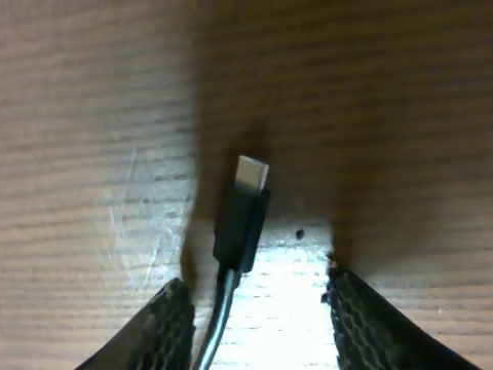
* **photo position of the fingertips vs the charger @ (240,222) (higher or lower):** Lower.
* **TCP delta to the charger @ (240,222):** 0.1 inches left, 1.1 inches up, 0.0 inches forward.
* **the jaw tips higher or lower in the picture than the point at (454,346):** Higher.
